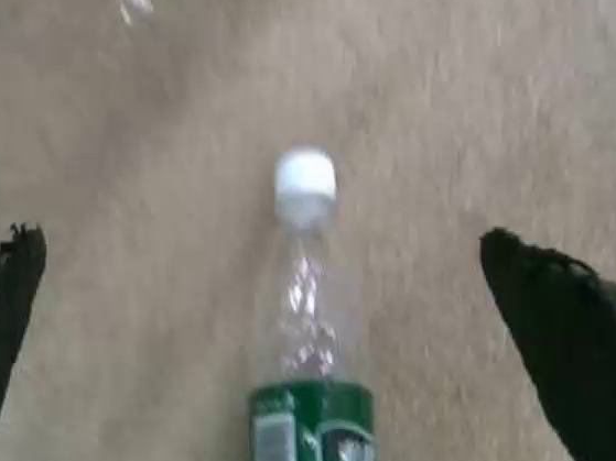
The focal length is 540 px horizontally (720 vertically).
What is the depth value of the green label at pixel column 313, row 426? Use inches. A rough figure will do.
9 in
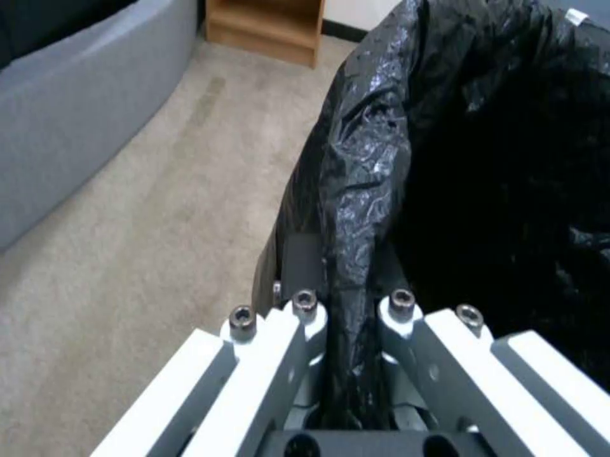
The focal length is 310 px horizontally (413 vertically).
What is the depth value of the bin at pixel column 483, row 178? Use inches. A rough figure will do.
8 in
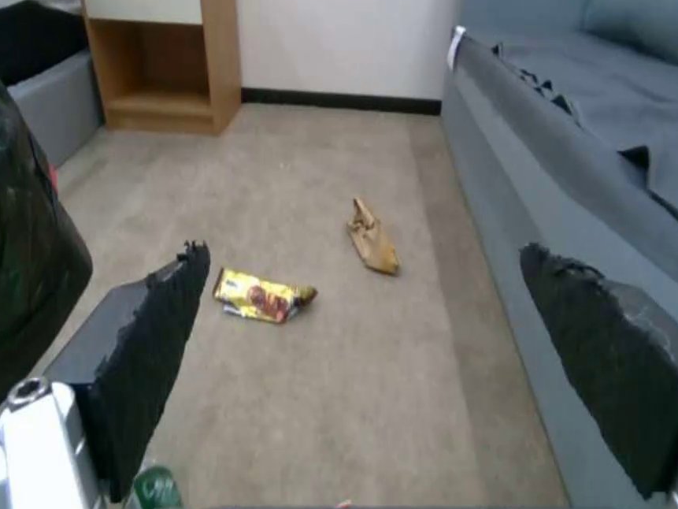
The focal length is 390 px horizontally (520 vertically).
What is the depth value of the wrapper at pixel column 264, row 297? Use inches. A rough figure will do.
29 in
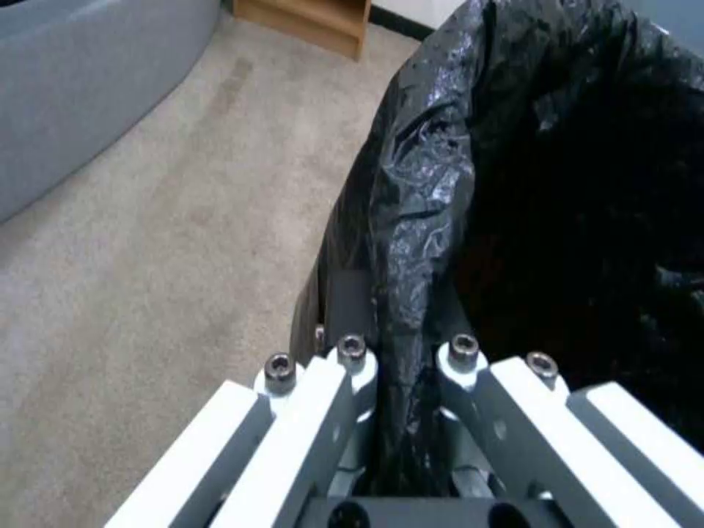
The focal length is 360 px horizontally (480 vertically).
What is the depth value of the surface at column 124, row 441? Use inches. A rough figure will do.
15 in
